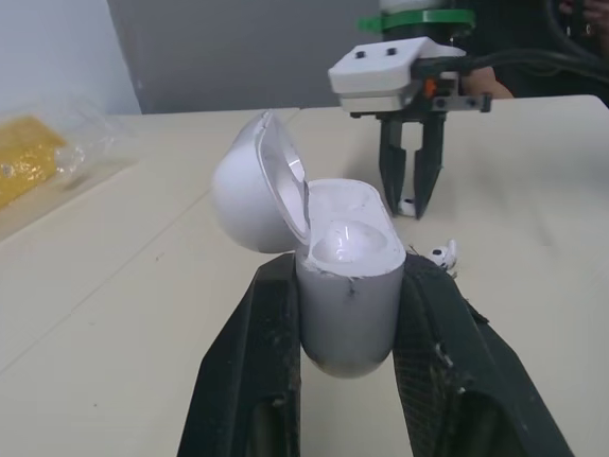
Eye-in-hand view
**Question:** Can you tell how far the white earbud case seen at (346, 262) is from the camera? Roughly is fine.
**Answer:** 8 centimeters

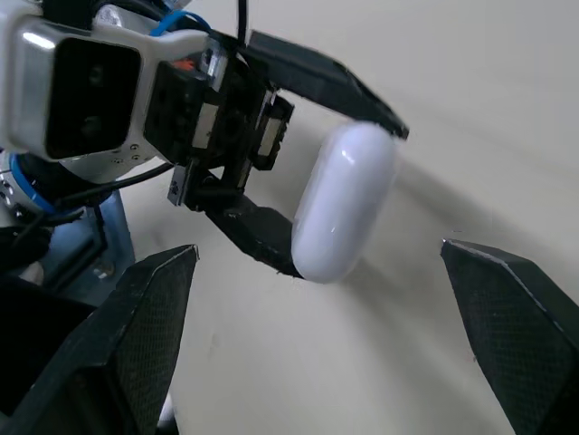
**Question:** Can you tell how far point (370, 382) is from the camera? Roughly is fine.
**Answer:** 17 centimeters

